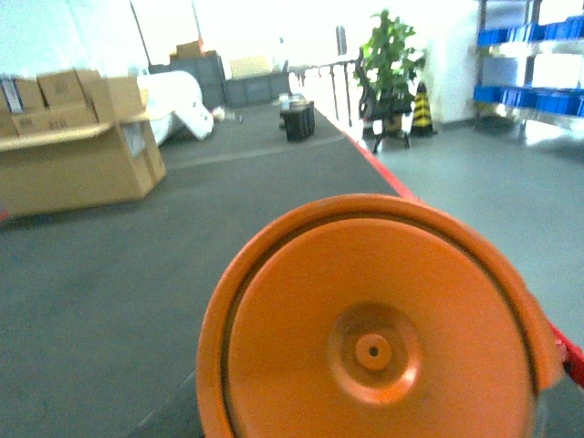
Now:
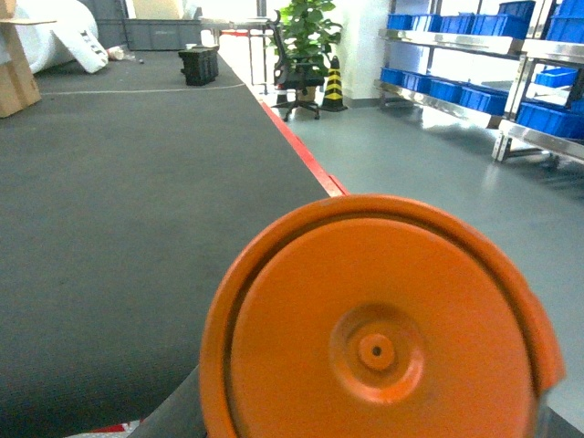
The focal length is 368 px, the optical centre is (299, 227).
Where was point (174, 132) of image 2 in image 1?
[290, 202]
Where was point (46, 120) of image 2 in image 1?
[174, 198]
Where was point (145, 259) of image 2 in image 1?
hidden
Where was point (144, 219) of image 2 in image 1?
hidden
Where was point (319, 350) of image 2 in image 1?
moved
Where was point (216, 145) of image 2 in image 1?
hidden
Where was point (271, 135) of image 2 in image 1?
hidden
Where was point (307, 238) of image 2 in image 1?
moved
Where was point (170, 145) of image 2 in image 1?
hidden
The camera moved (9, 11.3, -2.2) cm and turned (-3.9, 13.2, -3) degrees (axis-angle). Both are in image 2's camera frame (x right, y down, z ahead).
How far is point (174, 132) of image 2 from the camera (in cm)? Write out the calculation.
Same point in image 1: (290, 202)
Lens distortion: small
With the camera's turn undone = (290, 202) rotated by (3.9, -13.2, 3) degrees = (205, 173)
Disparity in y = 173 - 132 = 41 px
Pixels from centre = 173 - 227 = -54 px
Depth = (focal length · move down - pixels from centre · move ahead) / disparity = (368 · 11.3 - (-54) · (-2.2)) / 41 = (4158.4 - 118.8) / 41 = 4039.6 / 41 = 98.5 cm
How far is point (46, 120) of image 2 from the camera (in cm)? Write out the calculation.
Same point in image 1: (174, 198)
Lens distortion: small
With the camera's turn undone = (174, 198) rotated by (3.9, -13.2, 3) degrees = (70, 158)
Disparity in y = 158 - 120 = 38 px
Pixels from centre = 158 - 227 = -69 px
Depth = (focal length · move down - pixels from centre · move ahead) / disparity = (368 · 11.3 - (-69) · (-2.2)) / 38 = (4158.4 - 151.8) / 38 = 4006.6 / 38 = 105.4 cm
